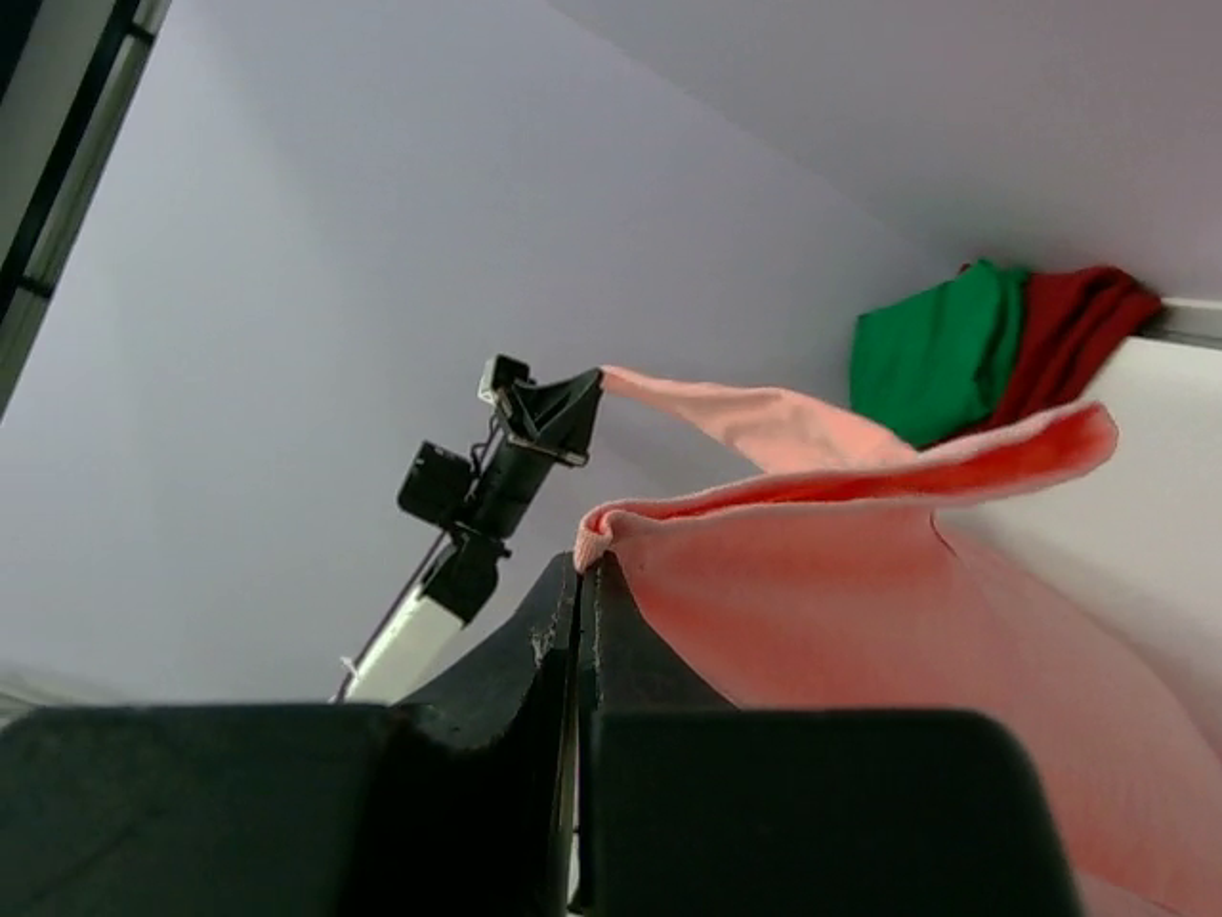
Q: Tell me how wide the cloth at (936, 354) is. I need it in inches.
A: 8.0 in.
